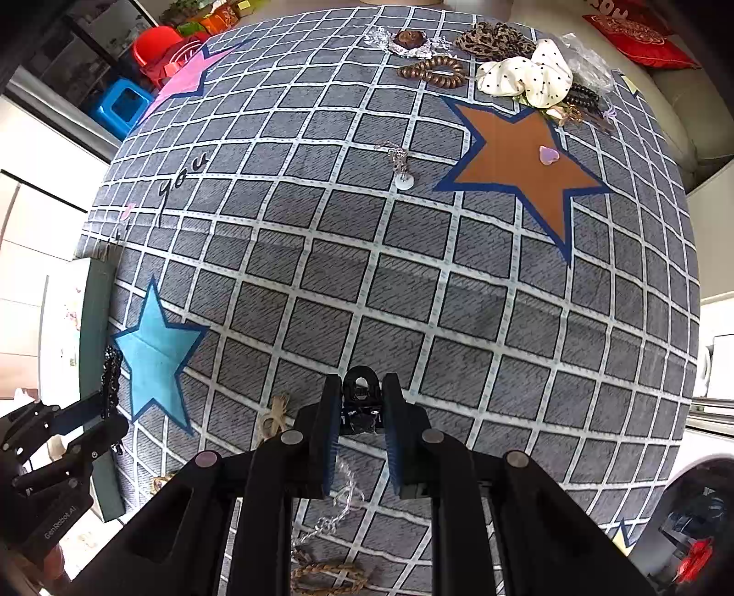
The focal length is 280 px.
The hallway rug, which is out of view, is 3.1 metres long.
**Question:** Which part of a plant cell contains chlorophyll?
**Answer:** Chlorophyll is contained in the chloroplasts.

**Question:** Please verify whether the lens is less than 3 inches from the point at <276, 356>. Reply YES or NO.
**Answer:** NO

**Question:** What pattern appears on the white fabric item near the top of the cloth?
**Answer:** The white fabric item has a pattern of dark dots.

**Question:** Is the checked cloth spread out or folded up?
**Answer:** The checked cloth is spread out.

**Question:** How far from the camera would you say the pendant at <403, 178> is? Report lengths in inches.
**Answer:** The pendant at <403, 178> sits about 6.6 inches away.

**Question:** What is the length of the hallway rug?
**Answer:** The hallway rug is 3.1 metres long.

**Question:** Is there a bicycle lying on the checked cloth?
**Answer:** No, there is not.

